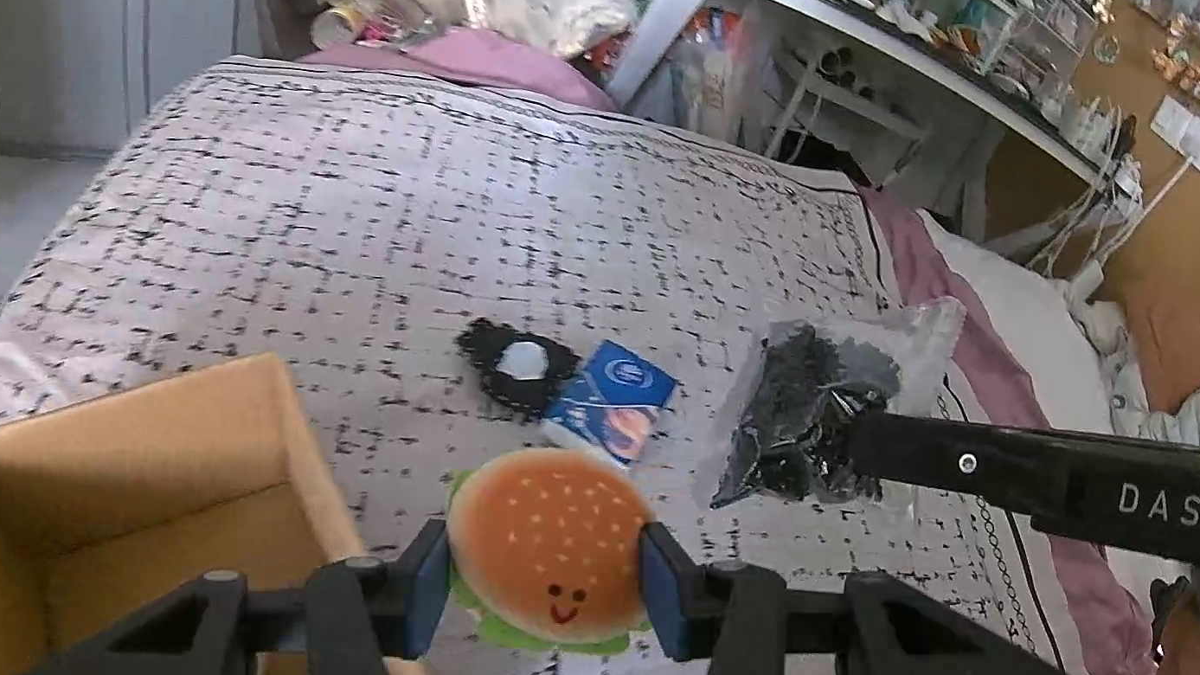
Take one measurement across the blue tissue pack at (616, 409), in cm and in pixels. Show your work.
True size ≈ 5.4 cm
Endpoints: (567, 382), (654, 430)
Size in pixels = √((654 - 567)² + (430 - 382)²) = 99 px
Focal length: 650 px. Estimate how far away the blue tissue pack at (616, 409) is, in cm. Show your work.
Distance = focal length · true size / size in pixels = 650 · 5.4 / 99 = 35.5 cm
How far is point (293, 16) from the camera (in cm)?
68.8
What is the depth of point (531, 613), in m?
0.126
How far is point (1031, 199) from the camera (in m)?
0.989
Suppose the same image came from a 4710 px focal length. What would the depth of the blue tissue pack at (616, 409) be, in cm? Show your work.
Distance = focal length · true size / size in pixels = 4710 · 5.4 / 99 = 256.9 cm
